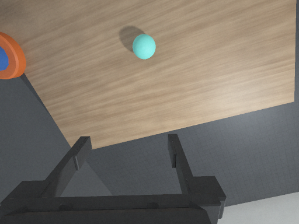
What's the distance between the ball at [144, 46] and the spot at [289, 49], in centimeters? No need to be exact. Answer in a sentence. I'd say 25 centimeters.
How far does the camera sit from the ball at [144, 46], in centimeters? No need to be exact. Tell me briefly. About 25 centimeters from the camera.
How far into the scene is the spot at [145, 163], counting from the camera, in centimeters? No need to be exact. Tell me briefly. About 40 centimeters.
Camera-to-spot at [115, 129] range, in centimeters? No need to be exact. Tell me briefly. Roughly 36 centimeters from the viewpoint.
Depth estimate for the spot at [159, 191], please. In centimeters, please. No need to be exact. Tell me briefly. 43 centimeters from the camera.
